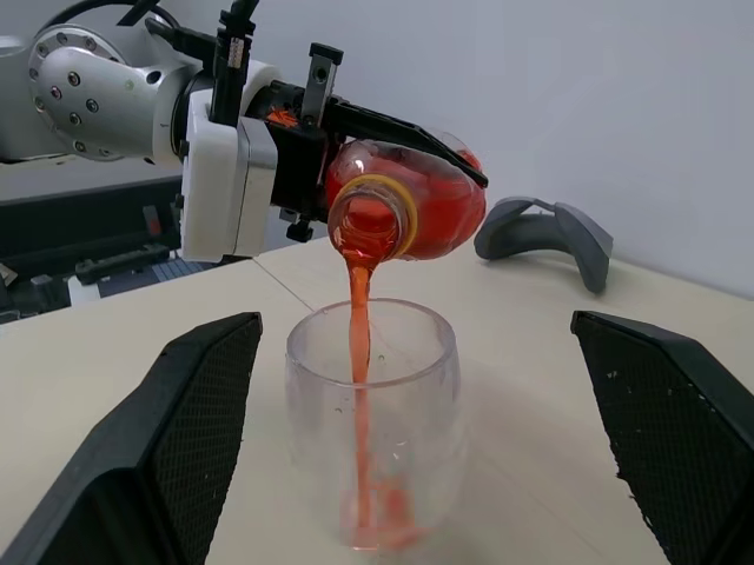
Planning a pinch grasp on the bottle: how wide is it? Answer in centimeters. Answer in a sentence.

Width-wise, the bottle comes in at 4.7 cm.

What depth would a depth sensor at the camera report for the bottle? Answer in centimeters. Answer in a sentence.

The distance from the camera to the bottle comes out to 17.6 cm.

